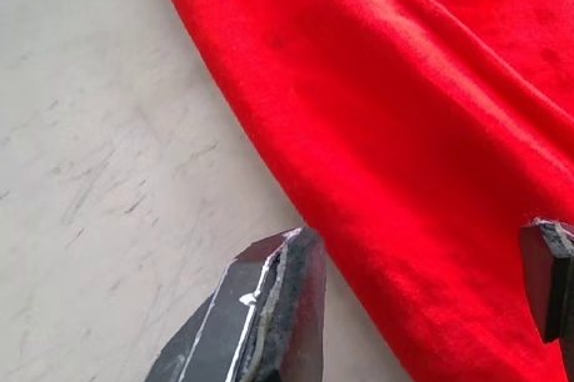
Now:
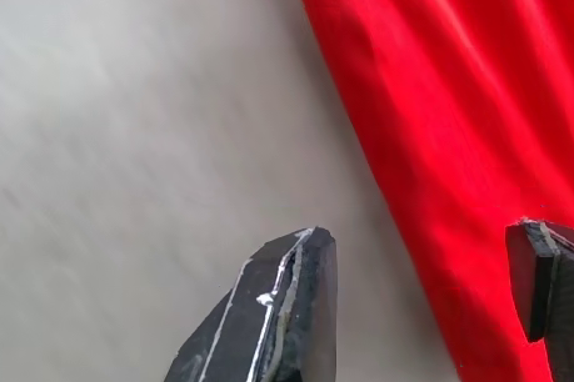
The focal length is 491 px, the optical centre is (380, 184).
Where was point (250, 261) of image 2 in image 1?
on the gripper
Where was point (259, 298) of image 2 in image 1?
on the gripper
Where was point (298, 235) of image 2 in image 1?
on the gripper
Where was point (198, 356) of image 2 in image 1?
on the gripper
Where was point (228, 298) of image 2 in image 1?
on the gripper
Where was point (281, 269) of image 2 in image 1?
on the gripper
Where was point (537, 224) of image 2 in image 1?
on the gripper
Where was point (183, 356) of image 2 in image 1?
on the gripper
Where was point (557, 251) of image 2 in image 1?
on the gripper
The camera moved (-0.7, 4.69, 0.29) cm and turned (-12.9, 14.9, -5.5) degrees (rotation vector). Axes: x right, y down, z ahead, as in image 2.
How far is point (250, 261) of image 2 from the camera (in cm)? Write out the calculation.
Match in image 1: it moves with the camera, so can't triangulate
Depth by eye ≈ 7.5 cm
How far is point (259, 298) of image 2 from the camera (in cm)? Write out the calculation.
Match in image 1: it moves with the camera, so can't triangulate
Depth by eye ≈ 6.8 cm
